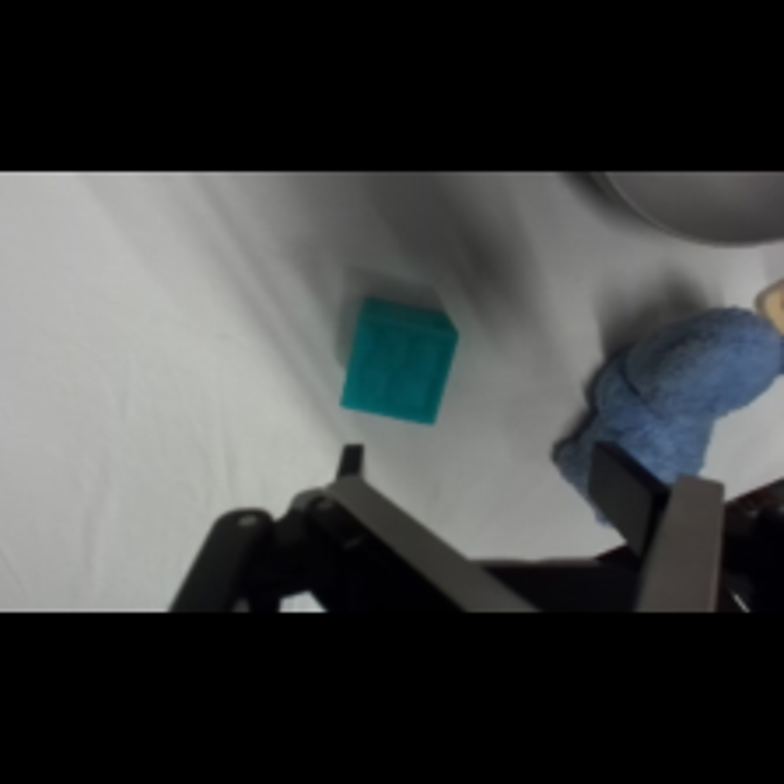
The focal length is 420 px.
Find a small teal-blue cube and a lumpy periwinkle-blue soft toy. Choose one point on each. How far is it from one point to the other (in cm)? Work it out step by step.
Small teal-blue cube: pixel (400, 358), depth ≈ 23.6 cm
Lumpy periwinkle-blue soft toy: pixel (684, 393), depth ≈ 22.9 cm
Gap in the image plane ≈ 15.4 cm
Depth gap = 23.6 − 22.9 = 0.7 cm
Distance = √(gap in the image plane² + depth gap²) = √(15.4² + 0.7²) = 15.4 cm
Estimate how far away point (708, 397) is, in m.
0.226
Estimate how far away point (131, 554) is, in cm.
33.8
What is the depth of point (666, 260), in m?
0.256
